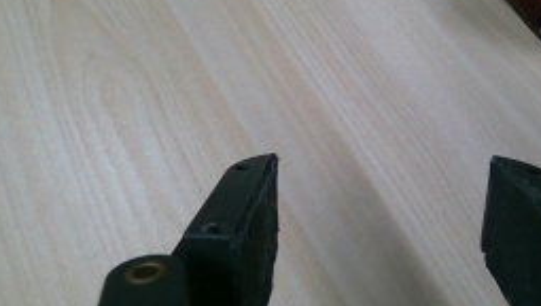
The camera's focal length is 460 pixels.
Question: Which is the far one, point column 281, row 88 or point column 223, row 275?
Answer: point column 281, row 88

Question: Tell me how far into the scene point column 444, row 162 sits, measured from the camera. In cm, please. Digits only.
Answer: 15.1

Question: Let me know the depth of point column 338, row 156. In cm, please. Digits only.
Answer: 15.8

